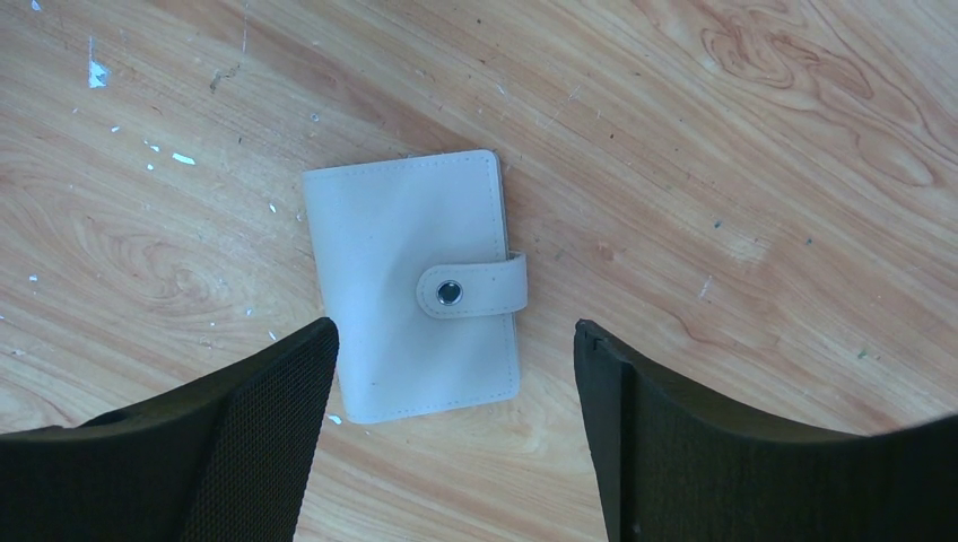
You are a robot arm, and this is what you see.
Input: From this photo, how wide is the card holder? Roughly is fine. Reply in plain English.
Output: Best guess: 81 millimetres.
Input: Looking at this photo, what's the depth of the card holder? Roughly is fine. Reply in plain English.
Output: Close to 189 millimetres.
